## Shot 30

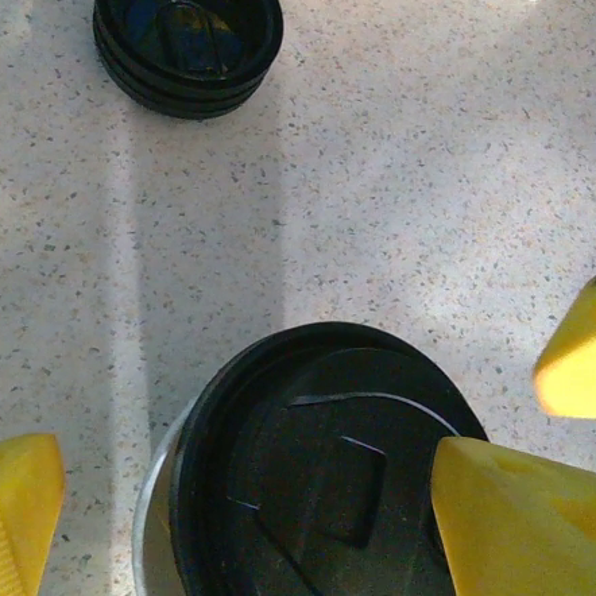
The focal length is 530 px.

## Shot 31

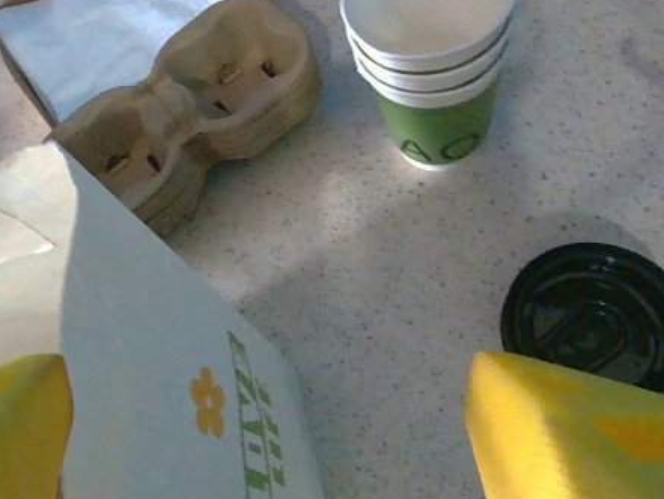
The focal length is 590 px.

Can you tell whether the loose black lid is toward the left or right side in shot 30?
left

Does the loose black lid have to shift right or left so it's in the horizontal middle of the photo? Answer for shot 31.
left

